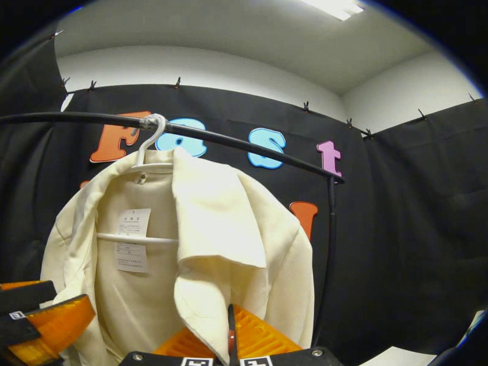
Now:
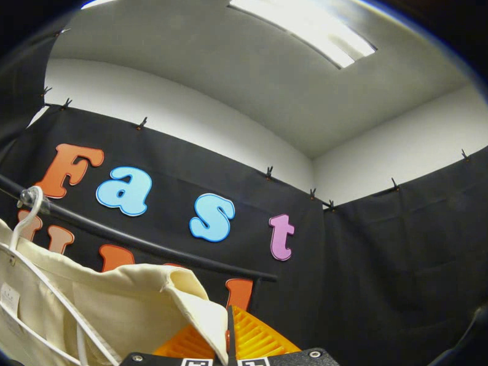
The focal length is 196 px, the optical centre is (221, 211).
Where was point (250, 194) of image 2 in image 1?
[294, 125]
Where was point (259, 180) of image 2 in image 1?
[299, 113]
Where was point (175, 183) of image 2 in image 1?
[226, 124]
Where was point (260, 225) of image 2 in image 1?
[310, 151]
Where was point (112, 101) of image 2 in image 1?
[132, 73]
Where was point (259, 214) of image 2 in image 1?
[307, 141]
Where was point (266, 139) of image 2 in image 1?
[292, 79]
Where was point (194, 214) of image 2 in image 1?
[250, 147]
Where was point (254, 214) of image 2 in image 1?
[302, 142]
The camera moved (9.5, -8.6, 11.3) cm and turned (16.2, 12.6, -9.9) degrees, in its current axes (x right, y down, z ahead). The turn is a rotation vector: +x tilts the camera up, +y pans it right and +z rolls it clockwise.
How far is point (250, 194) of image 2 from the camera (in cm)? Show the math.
Match in image 1: (294, 125)
Lens distortion: too large to triangulate
Depth by eye ≈ 103.9 cm
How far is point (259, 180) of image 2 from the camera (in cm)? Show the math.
Match in image 1: (299, 113)
Lens distortion: too large to triangulate
Depth by eye ≈ 111.4 cm
